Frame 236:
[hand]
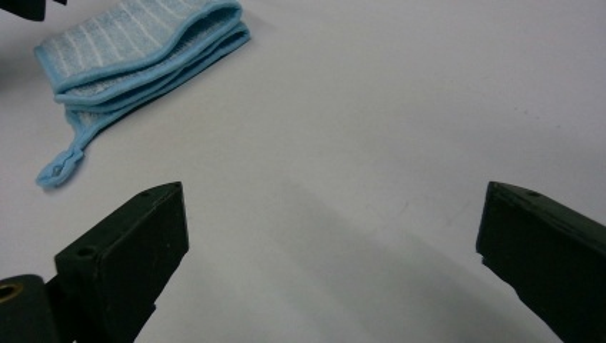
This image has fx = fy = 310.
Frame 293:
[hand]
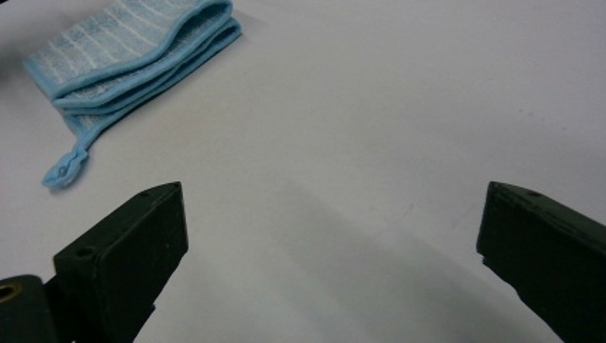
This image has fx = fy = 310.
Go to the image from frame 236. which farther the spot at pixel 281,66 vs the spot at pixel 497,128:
The spot at pixel 281,66.
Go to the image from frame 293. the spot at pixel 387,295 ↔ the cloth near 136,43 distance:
240 millimetres.
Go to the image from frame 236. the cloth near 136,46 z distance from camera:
230 millimetres.
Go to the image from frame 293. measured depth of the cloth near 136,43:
231 millimetres.
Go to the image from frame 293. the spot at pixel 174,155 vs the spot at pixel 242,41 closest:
The spot at pixel 174,155.
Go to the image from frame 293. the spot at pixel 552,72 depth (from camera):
164 millimetres.
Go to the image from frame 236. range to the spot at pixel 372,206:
144 millimetres.
